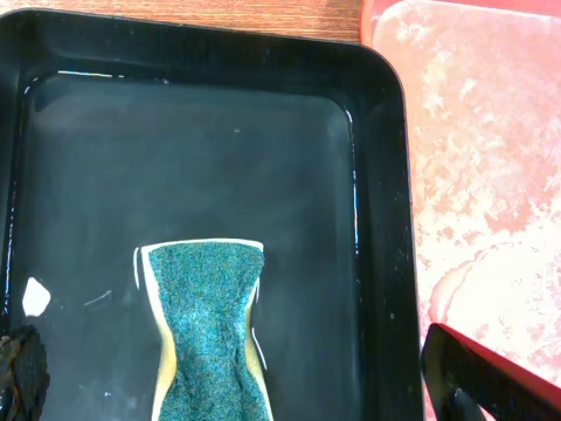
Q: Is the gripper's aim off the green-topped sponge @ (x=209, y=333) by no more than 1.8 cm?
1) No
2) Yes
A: 1
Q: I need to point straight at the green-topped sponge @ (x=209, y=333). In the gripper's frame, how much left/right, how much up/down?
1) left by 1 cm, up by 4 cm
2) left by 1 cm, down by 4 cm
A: 2
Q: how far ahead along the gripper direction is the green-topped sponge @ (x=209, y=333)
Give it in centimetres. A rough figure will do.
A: 5 cm
